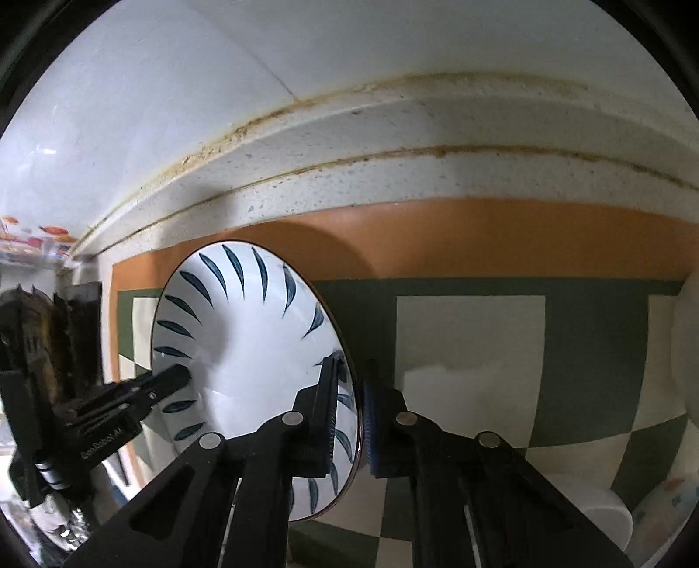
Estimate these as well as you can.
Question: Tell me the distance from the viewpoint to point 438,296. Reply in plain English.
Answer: The scene depth at point 438,296 is 4.7 inches.

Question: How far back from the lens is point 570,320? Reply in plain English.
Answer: The distance from the camera to point 570,320 is 3.7 inches.

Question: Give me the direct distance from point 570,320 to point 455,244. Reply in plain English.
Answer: From point 570,320 to point 455,244 it is 2.7 inches.

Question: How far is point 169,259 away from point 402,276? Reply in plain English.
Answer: Between point 169,259 and point 402,276, the distance is 7.9 inches.

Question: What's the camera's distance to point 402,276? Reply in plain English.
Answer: In camera coordinates, point 402,276 has a depth of 5.0 inches.

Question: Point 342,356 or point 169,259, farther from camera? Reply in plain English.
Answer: Of point 342,356 and point 169,259, the one sitting further away is point 169,259.

